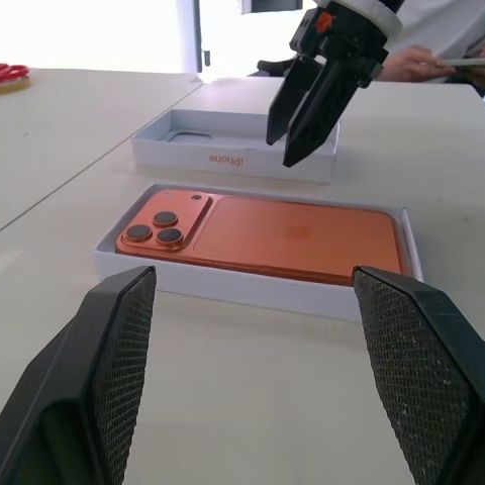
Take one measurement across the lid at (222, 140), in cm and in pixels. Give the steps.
Real size ≈ 18.6 cm
Edges: (137, 132), (335, 151)
Apparent size = √((335 − 137)² + (151 − 132)²) = 199 px
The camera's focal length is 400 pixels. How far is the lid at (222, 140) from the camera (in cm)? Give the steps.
Distance = focal length × real size / apparent size = 400 × 18.6 / 199 = 37.4 cm
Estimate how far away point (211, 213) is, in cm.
26.0
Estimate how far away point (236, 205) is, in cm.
26.7
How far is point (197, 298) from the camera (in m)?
0.219
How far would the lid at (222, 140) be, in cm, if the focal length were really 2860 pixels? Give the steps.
Distance = focal length × real size / apparent size = 2860 × 18.6 / 199 = 267.3 cm
